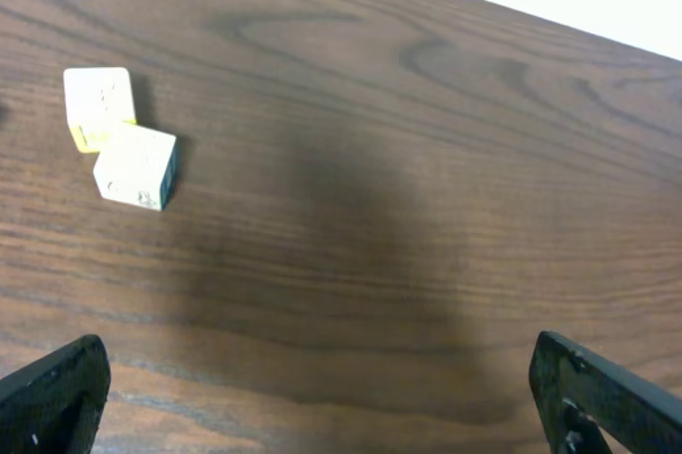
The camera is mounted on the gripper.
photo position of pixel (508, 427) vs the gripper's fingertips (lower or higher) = lower
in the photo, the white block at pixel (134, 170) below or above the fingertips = above
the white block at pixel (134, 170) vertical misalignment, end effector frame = up: 0.3 in
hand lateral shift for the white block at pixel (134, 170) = left: 3.3 in
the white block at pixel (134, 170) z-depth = 7.8 in
